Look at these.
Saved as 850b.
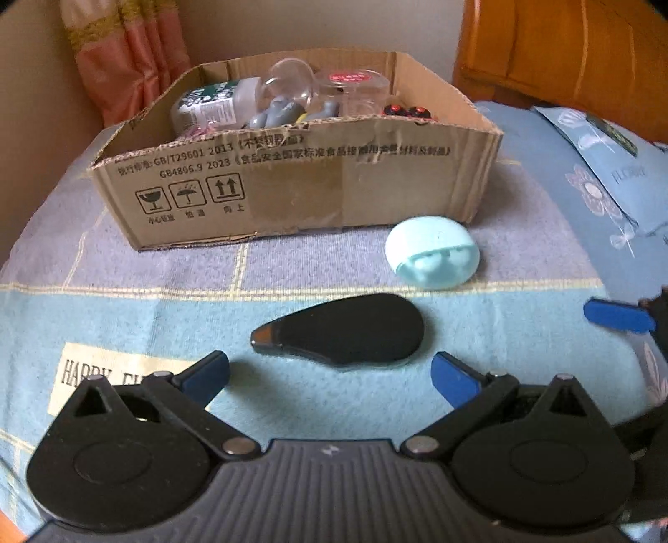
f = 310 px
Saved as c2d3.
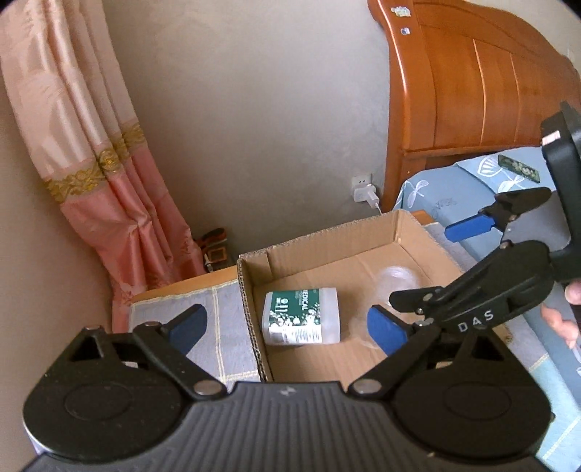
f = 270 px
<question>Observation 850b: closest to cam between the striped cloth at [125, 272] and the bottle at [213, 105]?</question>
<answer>The striped cloth.</answer>
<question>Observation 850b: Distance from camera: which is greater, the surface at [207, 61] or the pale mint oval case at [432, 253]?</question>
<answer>The surface at [207, 61].</answer>
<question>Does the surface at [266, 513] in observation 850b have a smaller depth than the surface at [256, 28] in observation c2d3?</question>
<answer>Yes.</answer>
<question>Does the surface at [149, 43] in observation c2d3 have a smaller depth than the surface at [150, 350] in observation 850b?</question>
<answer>No.</answer>
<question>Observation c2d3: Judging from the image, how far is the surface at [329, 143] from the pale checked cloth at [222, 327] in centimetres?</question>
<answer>71.3 centimetres.</answer>
